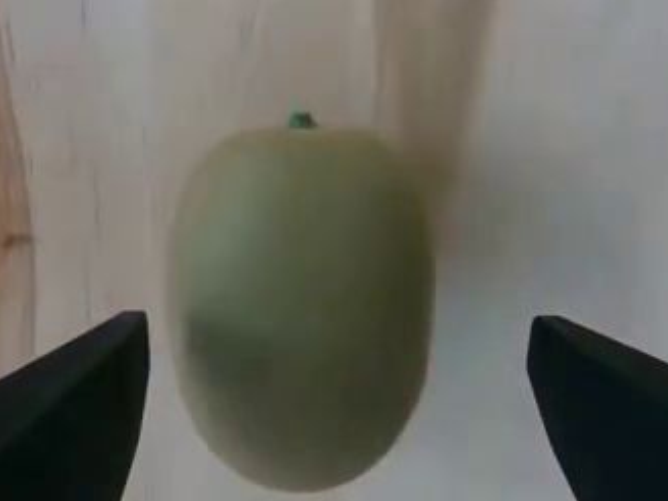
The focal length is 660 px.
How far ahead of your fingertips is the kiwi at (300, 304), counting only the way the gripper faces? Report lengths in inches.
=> ~0.4 inches
